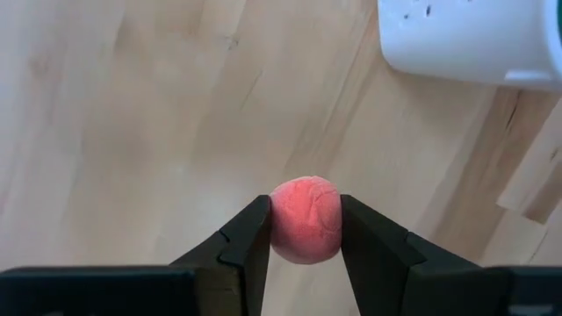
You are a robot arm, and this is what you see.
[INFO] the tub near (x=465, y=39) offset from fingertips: 39 mm right; 60 mm up; 14 mm back.
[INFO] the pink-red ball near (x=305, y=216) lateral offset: 3 mm left.
